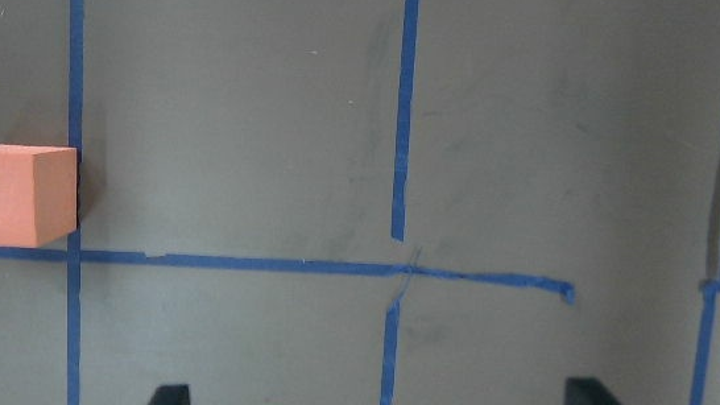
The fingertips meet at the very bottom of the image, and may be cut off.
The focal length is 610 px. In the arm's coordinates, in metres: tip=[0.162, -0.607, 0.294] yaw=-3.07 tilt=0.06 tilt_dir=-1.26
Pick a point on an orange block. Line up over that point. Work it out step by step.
Orange block: at (13, 193)
Where the gripper would land: (354, 233)
Offset right in the image ~ -0.225 m
Offset up in the image ~ 0.040 m
Image right, in the arm's axes = (cos(yaw), sin(yaw)) = (cos(-3.07), sin(-3.07)) = (-0.997, -0.072)
Image up, in the arm's axes = (-sin(yaw), cos(yaw)) = (0.072, -0.997)
Move = offset right * image right + offset up * image up = -0.225 * (-0.997, -0.072) + 0.040 * (0.072, -0.997) = (0.227, -0.024) m
Goal = tip + move = (0.162, -0.607) + (0.227, -0.024) = (0.389, -0.631) m
Length of the move = sqrt(0.227**2 + (-0.024)**2) = 0.228 m
Already lined up (within 0.02 m)? 0.228 >= 0.02, so no
